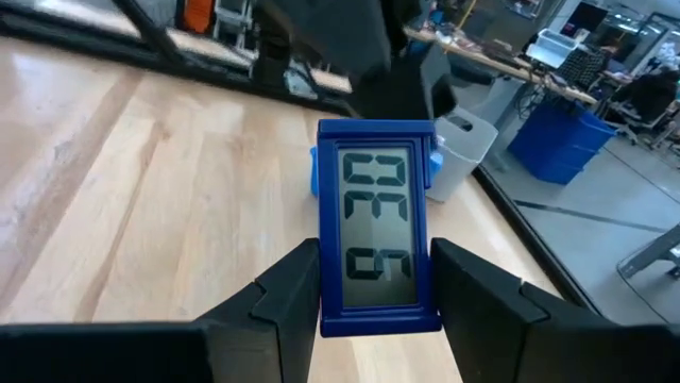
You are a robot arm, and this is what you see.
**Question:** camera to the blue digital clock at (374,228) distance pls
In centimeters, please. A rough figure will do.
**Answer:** Approximately 10 centimeters

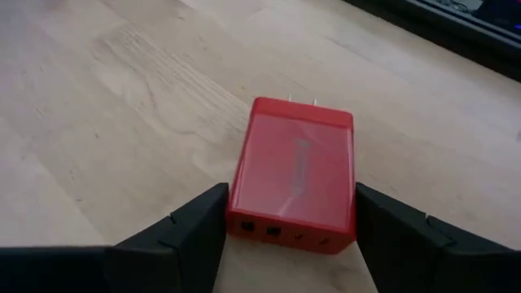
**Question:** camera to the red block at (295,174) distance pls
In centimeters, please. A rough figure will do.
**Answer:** Approximately 10 centimeters

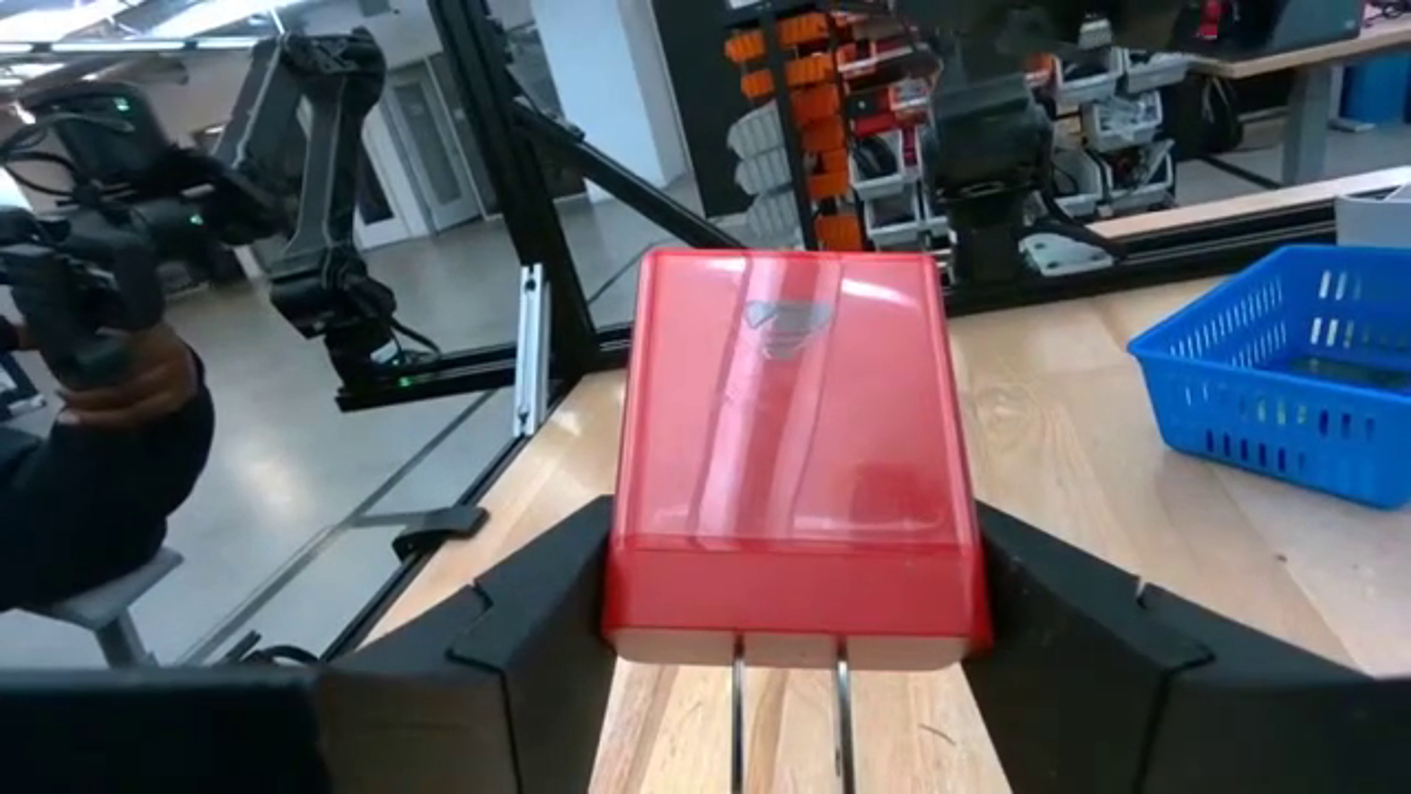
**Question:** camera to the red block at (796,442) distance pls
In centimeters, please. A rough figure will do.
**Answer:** Approximately 9 centimeters

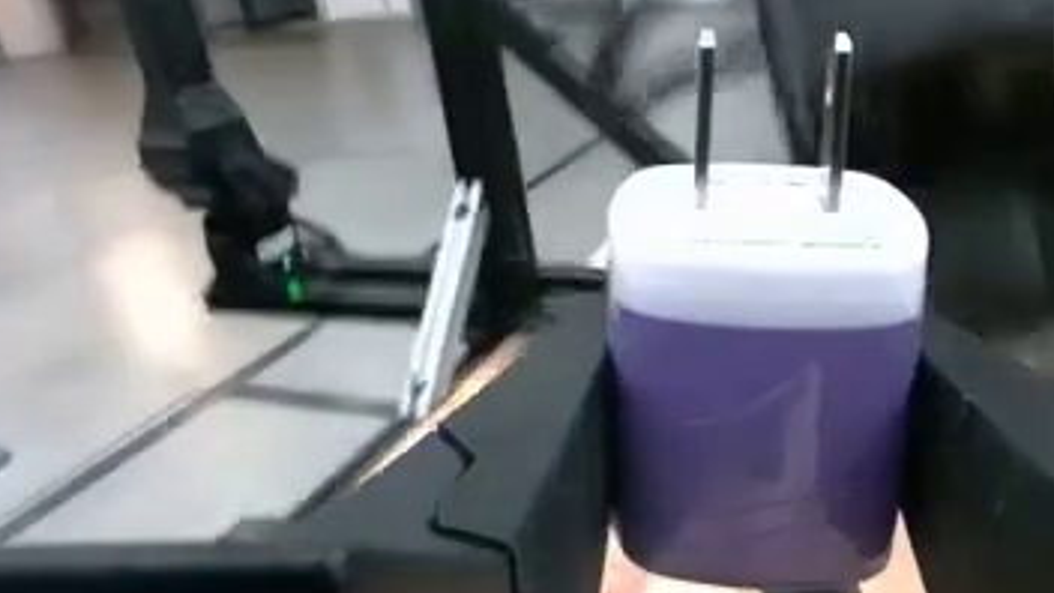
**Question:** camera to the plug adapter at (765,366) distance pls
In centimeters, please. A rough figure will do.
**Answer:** Approximately 9 centimeters

